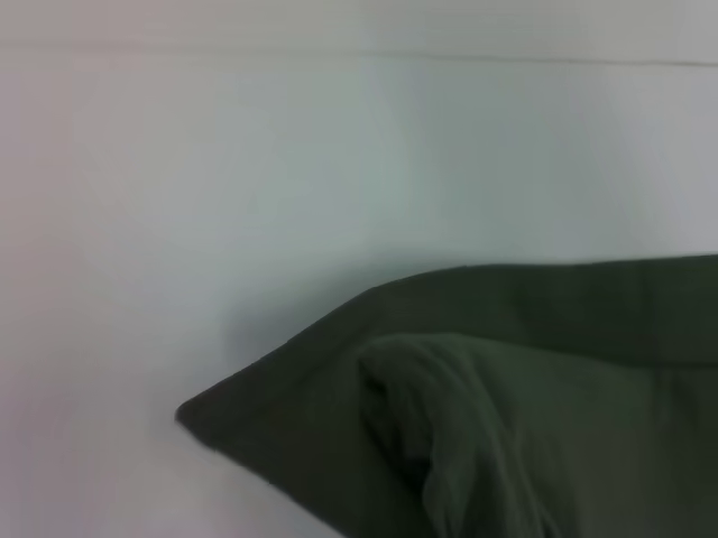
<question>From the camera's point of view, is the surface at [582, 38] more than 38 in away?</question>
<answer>nope</answer>
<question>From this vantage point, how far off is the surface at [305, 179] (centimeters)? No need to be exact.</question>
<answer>34 cm.</answer>
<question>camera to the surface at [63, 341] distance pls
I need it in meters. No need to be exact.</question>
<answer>0.29 m or so.</answer>
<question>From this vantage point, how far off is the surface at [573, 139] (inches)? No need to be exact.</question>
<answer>Roughly 15 in.</answer>
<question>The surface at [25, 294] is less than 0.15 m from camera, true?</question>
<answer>nope</answer>
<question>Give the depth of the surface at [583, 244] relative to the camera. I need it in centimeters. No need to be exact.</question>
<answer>It's about 37 cm away.</answer>
